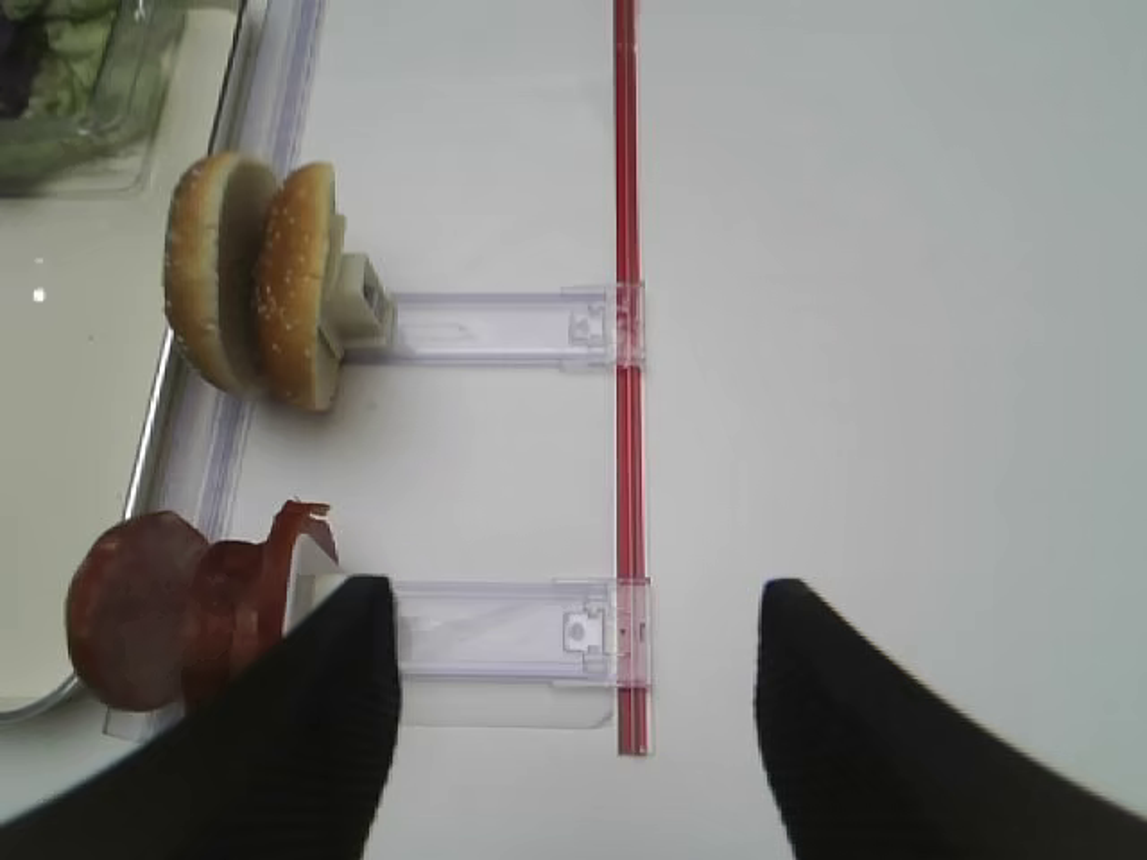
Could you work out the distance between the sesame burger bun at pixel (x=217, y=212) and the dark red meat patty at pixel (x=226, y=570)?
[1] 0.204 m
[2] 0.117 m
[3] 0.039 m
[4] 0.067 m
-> 2
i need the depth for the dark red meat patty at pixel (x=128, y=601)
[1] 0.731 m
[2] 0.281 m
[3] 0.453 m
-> 2
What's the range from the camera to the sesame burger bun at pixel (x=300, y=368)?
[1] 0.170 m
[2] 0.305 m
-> 2
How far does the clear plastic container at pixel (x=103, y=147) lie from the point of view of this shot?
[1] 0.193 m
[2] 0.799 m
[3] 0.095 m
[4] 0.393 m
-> 4
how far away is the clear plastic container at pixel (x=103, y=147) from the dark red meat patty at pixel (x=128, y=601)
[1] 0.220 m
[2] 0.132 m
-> 1
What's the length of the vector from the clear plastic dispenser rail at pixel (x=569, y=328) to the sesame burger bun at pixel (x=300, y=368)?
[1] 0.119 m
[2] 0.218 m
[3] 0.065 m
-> 1
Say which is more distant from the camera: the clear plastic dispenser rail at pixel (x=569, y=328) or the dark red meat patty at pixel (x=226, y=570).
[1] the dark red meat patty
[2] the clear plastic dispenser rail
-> 2
